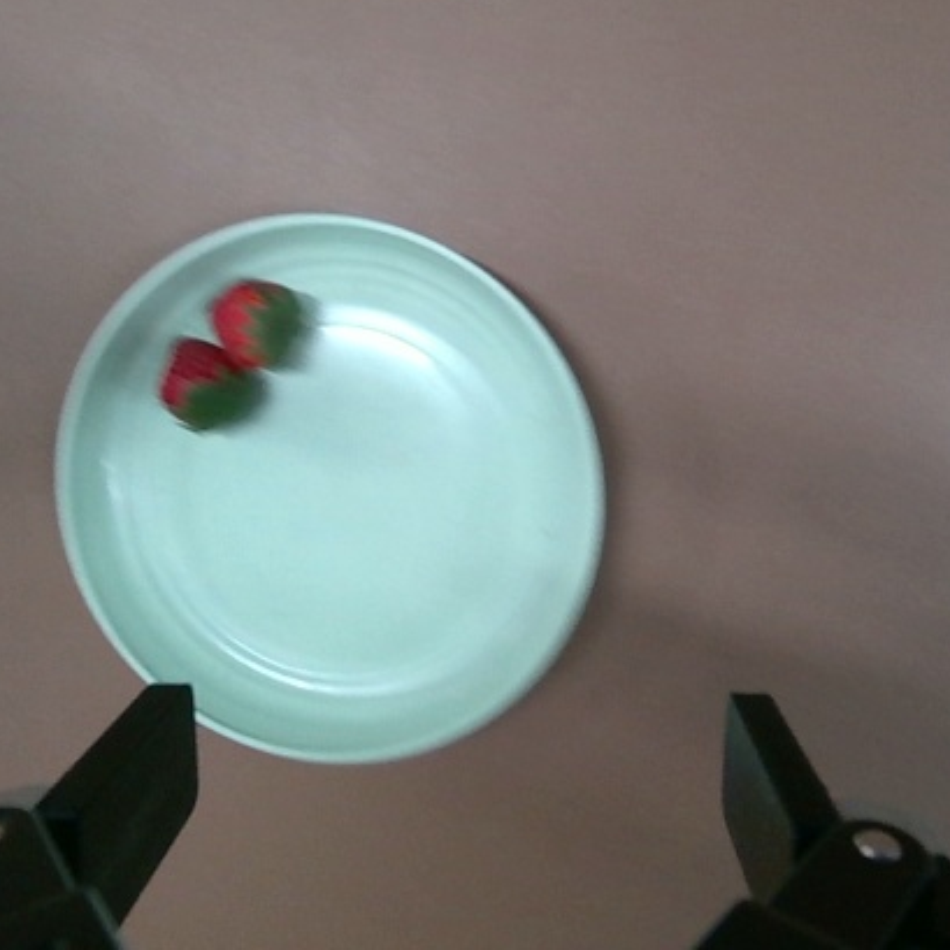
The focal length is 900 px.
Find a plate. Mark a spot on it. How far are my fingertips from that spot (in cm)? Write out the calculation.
Where the fingertips would meet: pixel (461, 742), depth ≈ 16.4 cm
Plate: pixel (442, 623), depth ≈ 34.2 cm
Ahead = object depth − fingertip depth = 34.2 − 16.4 = 17.8 cm
Right of the fingertips ≈ -1.8 cm
Down from the fingertips ≈ 2.2 cm
Total distance = √(ahead² + right² + down²) = √(17.8² + (-1.8)² + 2.2²) = 18.0 cm
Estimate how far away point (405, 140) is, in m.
0.331
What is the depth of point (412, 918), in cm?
36.2
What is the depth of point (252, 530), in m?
0.348
